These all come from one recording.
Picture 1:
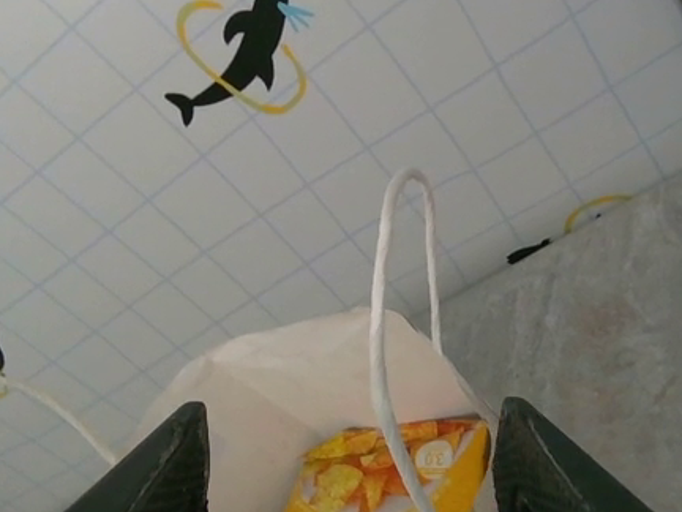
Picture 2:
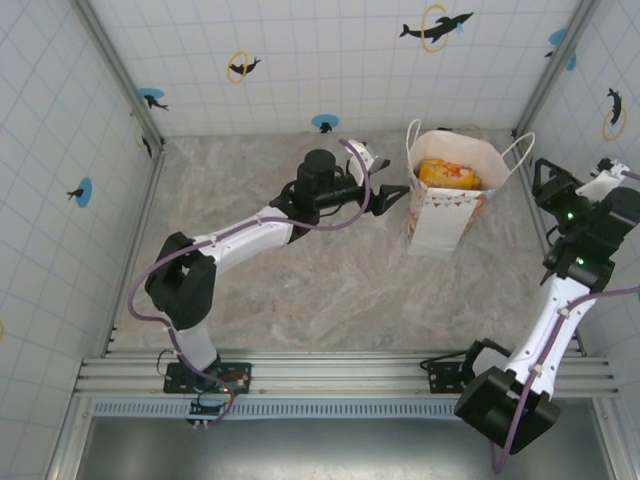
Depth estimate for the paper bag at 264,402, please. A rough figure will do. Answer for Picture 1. approx. 37 centimeters
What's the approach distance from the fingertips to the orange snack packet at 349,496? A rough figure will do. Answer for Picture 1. approx. 15 centimeters
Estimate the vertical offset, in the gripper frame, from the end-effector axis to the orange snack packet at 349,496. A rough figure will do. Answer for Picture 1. 21 centimeters down
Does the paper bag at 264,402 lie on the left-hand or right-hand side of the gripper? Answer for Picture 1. left
